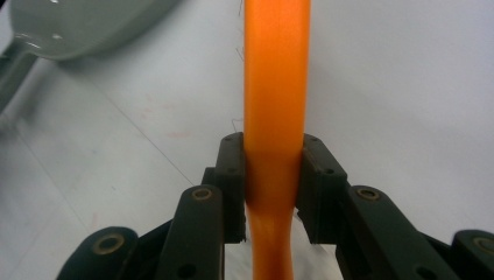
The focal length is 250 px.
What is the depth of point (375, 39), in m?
0.148
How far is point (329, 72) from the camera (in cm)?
15.4
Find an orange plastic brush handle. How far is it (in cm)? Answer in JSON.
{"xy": [276, 18], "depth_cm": 8.0}
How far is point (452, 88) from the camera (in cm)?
13.0
